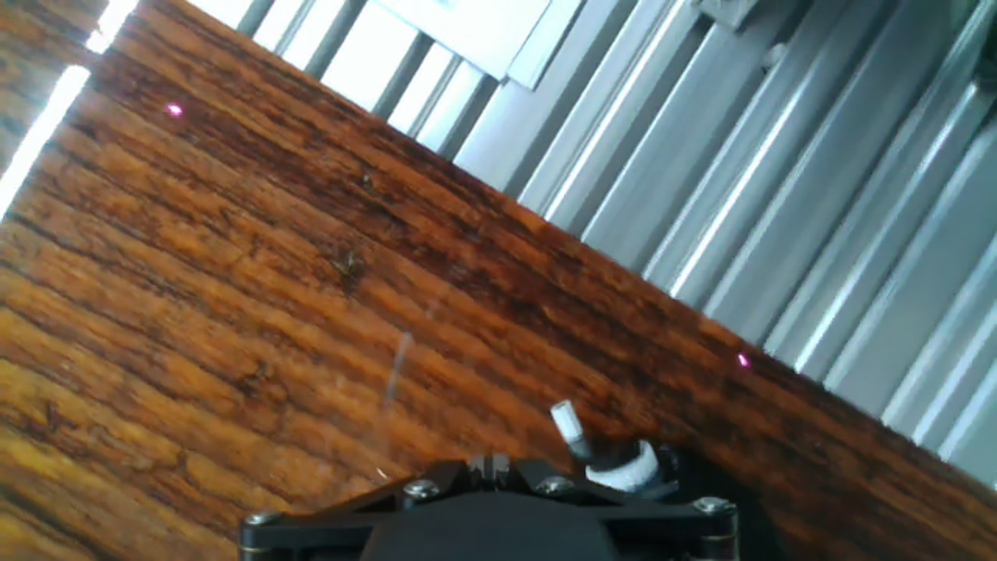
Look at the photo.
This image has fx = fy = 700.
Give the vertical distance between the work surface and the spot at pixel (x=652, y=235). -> 0.000 m
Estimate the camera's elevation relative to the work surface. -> 0.361 m
